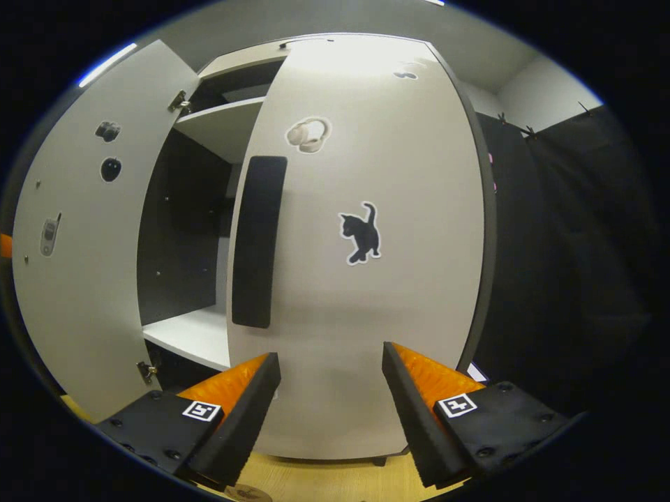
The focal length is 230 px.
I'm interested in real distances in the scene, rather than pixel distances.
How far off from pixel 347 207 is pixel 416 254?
3.29 inches

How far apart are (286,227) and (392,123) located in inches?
7.15

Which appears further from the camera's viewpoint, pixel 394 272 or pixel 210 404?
pixel 394 272

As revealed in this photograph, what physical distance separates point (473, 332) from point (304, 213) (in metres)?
0.236

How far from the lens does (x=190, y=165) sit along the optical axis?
1.325 feet

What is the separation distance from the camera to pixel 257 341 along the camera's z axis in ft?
0.687

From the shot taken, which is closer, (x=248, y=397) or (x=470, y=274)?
(x=248, y=397)

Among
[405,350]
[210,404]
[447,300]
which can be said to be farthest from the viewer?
[447,300]

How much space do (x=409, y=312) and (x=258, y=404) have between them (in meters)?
0.166

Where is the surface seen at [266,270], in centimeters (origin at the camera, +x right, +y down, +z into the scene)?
(-5.7, 1.8, 17.7)

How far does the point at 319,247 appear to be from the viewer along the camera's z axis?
0.685 ft

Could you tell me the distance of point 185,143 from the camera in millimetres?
367

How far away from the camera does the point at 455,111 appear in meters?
0.212

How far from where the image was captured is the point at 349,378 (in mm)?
204

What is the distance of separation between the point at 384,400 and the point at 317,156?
0.319 m

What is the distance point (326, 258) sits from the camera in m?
0.208

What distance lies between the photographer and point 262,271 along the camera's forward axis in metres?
0.177

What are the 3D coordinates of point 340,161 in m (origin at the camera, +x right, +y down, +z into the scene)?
(0.006, -0.104, 0.211)

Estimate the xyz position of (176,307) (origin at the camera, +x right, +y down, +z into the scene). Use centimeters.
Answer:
(-34.9, 14.0, 38.9)

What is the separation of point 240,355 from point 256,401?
0.496 ft

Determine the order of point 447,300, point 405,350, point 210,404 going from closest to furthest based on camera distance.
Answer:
point 210,404
point 405,350
point 447,300

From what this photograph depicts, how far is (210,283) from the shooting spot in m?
0.527

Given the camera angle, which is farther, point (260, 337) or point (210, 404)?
point (260, 337)
